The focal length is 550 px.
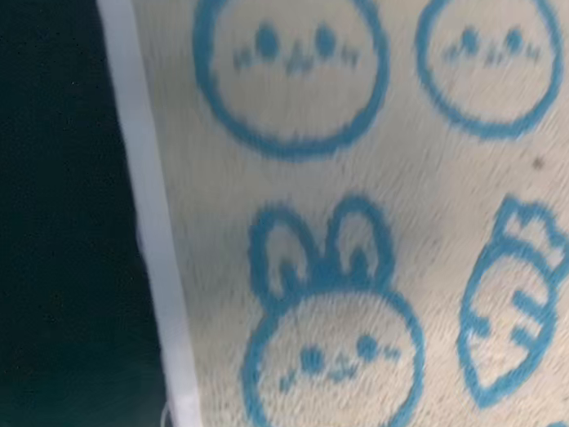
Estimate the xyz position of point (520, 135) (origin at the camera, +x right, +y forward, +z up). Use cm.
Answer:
(7.2, 15.8, 2.3)

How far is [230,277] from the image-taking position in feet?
0.50

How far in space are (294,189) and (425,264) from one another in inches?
1.68

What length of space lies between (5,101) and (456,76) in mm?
107

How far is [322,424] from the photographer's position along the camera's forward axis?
0.16 meters

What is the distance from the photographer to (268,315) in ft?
0.51

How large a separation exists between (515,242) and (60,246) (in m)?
0.12

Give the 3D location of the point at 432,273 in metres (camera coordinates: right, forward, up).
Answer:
(0.043, 0.159, -0.017)

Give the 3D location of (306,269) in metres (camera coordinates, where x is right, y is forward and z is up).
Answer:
(0.007, 0.155, -0.014)

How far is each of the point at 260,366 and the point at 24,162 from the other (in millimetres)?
69

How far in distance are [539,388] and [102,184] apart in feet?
0.44

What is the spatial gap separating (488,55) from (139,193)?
0.10 m

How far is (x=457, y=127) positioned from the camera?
156 millimetres

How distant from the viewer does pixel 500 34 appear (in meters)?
0.15

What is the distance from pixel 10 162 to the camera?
14.8cm

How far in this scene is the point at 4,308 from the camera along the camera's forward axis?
0.15m

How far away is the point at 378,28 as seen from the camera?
0.496 ft

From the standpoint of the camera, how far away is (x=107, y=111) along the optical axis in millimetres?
149
